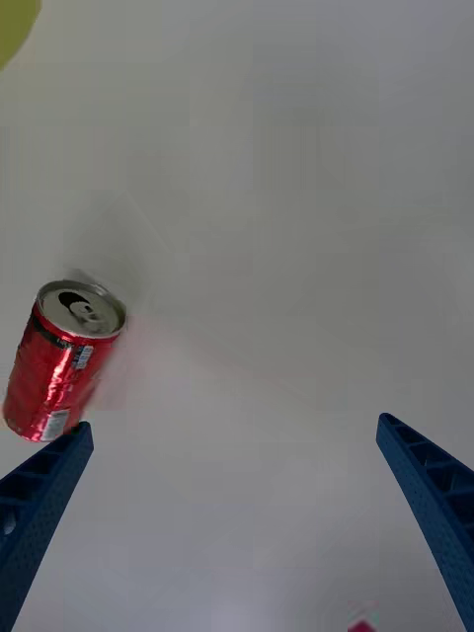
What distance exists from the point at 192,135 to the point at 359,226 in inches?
3.91

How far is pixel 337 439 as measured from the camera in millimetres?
214

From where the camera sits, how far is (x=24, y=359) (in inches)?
9.02

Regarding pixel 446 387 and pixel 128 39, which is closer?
pixel 446 387

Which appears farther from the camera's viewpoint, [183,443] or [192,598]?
[192,598]

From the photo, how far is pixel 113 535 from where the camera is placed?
1.064 ft

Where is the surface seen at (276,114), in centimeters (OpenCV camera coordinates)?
(2.0, -9.6, 18.2)

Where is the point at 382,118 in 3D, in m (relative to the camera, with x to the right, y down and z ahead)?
(0.063, -0.086, 0.165)

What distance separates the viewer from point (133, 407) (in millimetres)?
273

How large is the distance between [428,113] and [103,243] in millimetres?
190

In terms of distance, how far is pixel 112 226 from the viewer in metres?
0.240

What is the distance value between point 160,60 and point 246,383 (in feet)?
0.593

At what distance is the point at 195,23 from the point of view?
0.614 feet

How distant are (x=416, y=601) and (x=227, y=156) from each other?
0.883 feet

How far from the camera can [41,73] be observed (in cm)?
23.2

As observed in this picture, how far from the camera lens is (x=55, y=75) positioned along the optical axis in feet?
0.748

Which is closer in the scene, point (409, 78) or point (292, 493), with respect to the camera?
point (409, 78)
